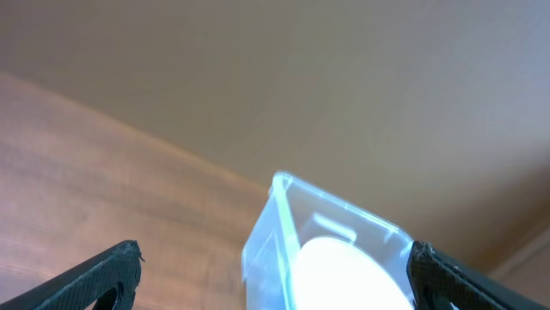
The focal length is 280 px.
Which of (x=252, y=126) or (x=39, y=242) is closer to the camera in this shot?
(x=39, y=242)

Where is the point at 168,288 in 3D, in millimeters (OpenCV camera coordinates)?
(-120, 149, 312)

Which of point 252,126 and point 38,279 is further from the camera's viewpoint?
point 252,126

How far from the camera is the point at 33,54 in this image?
505 millimetres

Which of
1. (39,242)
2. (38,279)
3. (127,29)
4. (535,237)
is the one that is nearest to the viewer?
(38,279)

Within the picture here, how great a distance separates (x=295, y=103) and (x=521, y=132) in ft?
1.946

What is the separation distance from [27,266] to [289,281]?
24.1 cm

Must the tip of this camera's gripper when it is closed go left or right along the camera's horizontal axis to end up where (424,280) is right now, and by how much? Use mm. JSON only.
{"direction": "right", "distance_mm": 47}

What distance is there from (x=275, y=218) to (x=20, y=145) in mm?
357

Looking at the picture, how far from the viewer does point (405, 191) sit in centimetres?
74.7

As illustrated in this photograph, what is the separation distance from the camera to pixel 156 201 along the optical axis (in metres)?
0.426

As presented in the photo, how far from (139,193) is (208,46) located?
29.5 cm

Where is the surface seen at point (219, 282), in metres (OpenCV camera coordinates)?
(-0.072, 0.162, 0.357)

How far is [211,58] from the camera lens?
0.540 metres

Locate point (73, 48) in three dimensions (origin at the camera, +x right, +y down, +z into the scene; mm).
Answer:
(-372, -196, 508)

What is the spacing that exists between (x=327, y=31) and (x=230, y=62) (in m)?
0.197

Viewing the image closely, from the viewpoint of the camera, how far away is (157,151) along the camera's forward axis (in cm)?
55.4

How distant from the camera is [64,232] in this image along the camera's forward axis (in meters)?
0.300

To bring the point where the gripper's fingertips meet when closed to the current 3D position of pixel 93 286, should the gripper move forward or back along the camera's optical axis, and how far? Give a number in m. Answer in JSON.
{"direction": "back", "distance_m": 0.023}

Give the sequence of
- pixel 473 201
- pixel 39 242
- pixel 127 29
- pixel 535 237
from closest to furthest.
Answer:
pixel 39 242 < pixel 127 29 < pixel 473 201 < pixel 535 237

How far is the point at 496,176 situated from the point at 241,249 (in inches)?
29.23

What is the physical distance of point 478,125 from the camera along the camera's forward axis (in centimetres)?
67.6

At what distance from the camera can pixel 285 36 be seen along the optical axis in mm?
534

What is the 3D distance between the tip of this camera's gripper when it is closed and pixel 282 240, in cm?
20.6

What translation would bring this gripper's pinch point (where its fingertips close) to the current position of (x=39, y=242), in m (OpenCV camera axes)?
(-0.236, 0.054, 0.182)

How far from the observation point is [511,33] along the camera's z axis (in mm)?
578

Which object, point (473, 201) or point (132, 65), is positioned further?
point (473, 201)
